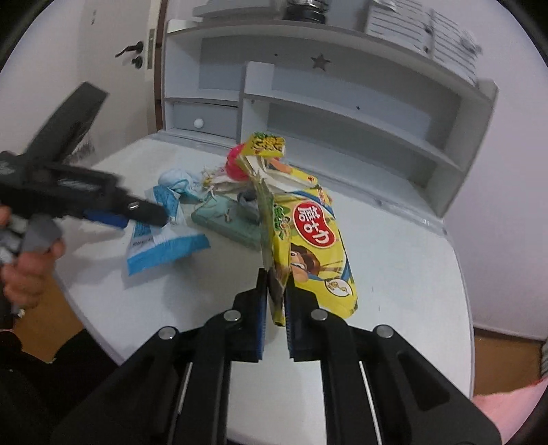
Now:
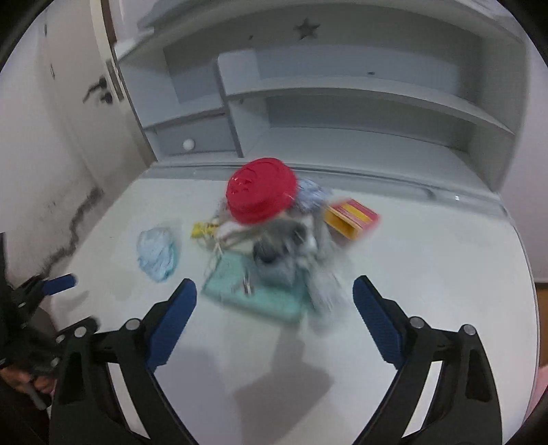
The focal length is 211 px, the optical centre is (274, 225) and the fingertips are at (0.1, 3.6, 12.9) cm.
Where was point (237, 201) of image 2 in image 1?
[233, 162]
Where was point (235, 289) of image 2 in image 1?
[217, 217]
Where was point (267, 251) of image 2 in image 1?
[249, 194]
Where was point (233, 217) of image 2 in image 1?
[227, 174]
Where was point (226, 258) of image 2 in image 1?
[215, 198]
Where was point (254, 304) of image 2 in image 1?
[230, 228]
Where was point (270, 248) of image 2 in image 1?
[252, 192]
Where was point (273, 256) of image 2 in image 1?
[253, 198]
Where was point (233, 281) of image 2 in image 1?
[217, 212]
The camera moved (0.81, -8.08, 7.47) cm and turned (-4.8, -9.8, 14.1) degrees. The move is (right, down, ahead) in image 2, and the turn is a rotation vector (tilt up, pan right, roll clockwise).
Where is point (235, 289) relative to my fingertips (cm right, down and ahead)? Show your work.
Match in image 1: (217, 217)
Lens distortion: small
With the camera's turn undone = (217, 217) rotated by (4.8, 9.8, -14.1) degrees = (252, 209)
Parallax in y = 209 - 289 = -80 px
Pixels from centre = 209 - 225 = -16 px
Depth = (focal length × move down - pixels from centre × move ahead) / parallax = (211 × (-8.08) - (-16) × 7.47) / (-80) = (-1704.88 - (-119.52)) / (-80) = -1585.36 / (-80) = 19.8 cm
Right of the camera ≈ -3.9 cm
Down from the camera ≈ 6.3 cm
Offset = (right, down, depth) - fingertips = (-3.9, 6.3, 19.8) - (0.1, 3.6, 12.9) = (-4.0, 2.7, 6.9) cm
Between the fingers? no
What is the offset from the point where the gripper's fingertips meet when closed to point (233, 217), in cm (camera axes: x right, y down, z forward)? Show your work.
Match in image 1: (227, 174)
Lens distortion: small
With the camera's turn undone = (227, 174) rotated by (4.8, 9.8, -14.1) degrees = (250, 165)
Parallax in y = 165 - 217 = -52 px
Pixels from centre = 165 - 225 = -60 px
Depth = (focal length × move down - pixels from centre × move ahead) / parallax = (211 × (-8.08) - (-60) × 7.47) / (-52) = (-1704.88 - (-448.2)) / (-52) = -1256.68 / (-52) = 24.2 cm
Right of the camera = (x - centre x) × depth / focal length = (233 - 274) × 24.2 / 211 = -4.7 cm
Down from the camera = (y - centre y) × depth / focal length = (217 - 225) × 24.2 / 211 = -0.9 cm
Offset = (right, down, depth) - fingertips = (-4.7, -0.9, 24.2) - (0.1, 3.6, 12.9) = (-4.8, -4.5, 11.3) cm
Between the fingers? no
